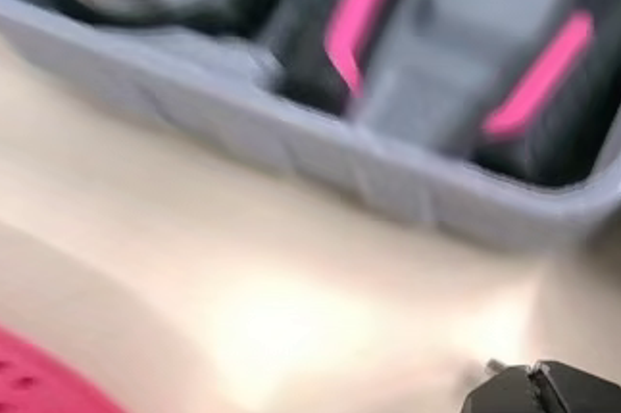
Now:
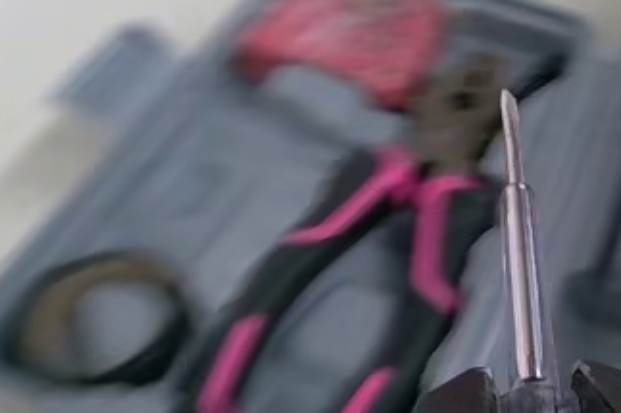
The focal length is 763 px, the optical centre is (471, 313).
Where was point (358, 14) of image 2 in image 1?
out of view
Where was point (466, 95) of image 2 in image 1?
out of view
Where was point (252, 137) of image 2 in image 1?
out of view
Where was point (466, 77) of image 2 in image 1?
out of view
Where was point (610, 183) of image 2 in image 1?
out of view
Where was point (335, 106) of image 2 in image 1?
out of view
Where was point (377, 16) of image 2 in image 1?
out of view
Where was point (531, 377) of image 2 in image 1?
on the gripper
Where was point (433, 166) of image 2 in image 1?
out of view
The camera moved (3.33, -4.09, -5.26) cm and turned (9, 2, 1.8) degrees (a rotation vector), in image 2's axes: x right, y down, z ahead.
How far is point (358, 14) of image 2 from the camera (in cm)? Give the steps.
Match in image 1: out of view, so can't triangulate
Estimated depth: about 25.0 cm
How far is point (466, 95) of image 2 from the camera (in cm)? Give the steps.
Match in image 1: out of view, so can't triangulate
Estimated depth: about 23.6 cm
